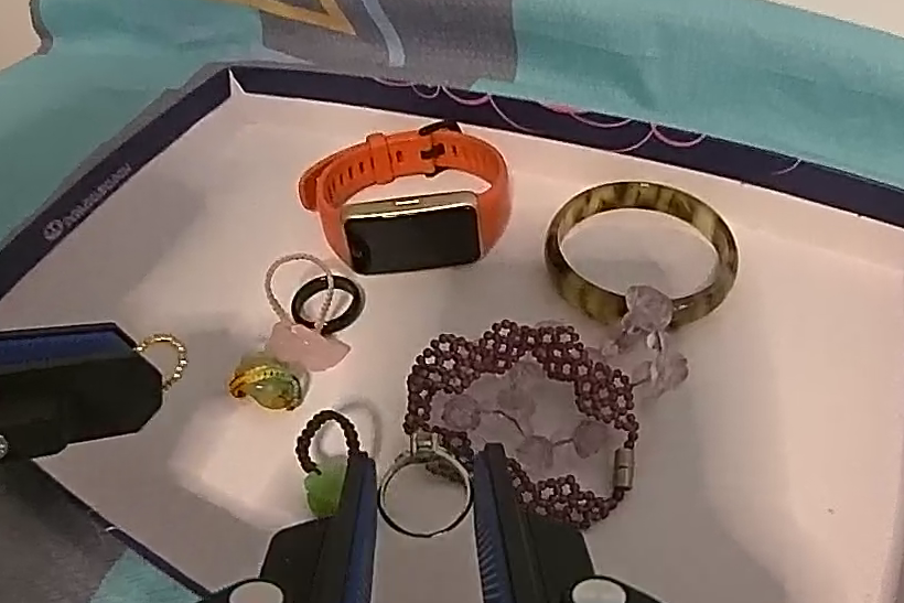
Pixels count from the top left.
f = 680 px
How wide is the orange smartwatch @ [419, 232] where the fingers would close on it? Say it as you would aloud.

sixty-two millimetres

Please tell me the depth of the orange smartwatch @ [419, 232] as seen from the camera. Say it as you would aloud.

two hundred six millimetres

